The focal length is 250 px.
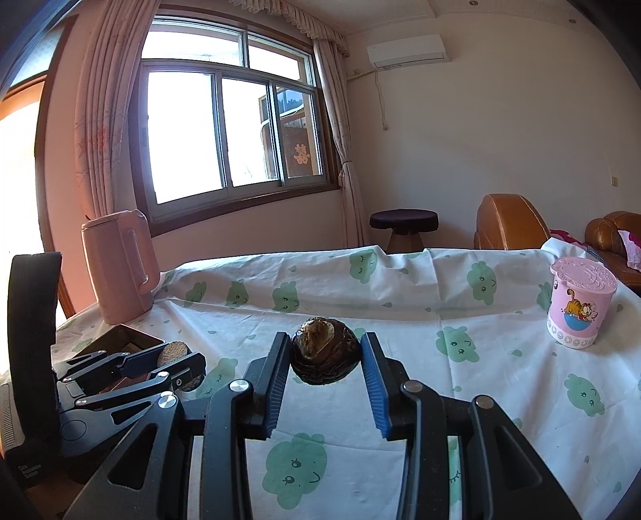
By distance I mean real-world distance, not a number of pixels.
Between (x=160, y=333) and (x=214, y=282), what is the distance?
13.8 cm

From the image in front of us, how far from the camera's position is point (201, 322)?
13.64 inches

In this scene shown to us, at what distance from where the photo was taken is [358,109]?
83.98 inches

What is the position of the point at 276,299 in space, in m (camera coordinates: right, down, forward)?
(-0.071, 0.036, 0.371)

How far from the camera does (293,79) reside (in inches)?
69.86

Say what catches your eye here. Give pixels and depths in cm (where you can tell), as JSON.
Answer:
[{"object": "dark wrinkled fruit", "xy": [323, 352], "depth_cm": 11.1}, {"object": "pink cup", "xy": [579, 306]}]

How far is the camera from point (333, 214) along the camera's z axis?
227.8 centimetres

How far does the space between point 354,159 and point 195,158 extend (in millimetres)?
1681

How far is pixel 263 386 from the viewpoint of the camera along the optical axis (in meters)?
0.08

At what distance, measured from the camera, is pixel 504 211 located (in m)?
0.97

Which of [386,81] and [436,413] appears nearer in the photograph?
[436,413]

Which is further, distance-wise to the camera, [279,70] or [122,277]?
[279,70]

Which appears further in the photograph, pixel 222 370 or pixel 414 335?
pixel 414 335

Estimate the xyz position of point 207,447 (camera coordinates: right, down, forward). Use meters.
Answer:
(-0.031, 0.045, 0.048)

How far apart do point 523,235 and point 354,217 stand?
1.63 metres

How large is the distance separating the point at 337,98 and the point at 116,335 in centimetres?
243.7

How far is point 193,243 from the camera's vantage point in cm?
121.7

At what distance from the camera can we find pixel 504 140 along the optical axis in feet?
4.97
